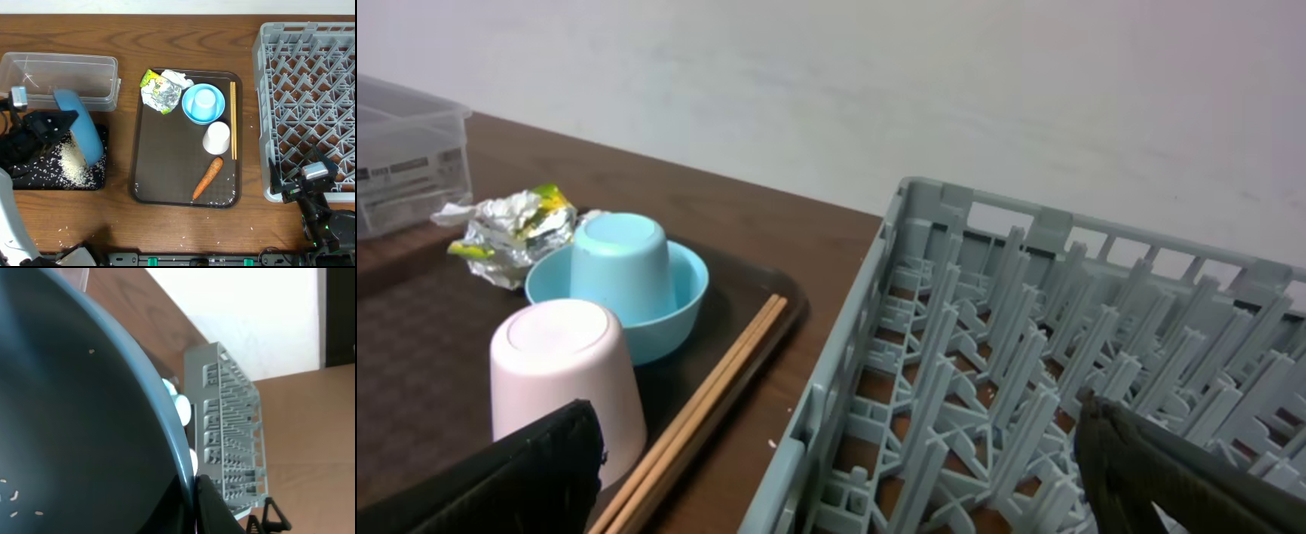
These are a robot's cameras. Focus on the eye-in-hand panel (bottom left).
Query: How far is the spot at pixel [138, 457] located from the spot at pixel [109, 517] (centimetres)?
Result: 4.6cm
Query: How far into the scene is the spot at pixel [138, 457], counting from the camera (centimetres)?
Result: 12.4cm
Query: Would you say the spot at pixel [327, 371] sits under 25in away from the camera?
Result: no
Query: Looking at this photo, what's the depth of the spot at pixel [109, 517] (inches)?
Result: 5.5in
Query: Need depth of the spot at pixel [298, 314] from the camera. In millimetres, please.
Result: 705mm
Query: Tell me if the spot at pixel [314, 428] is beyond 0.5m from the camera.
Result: yes
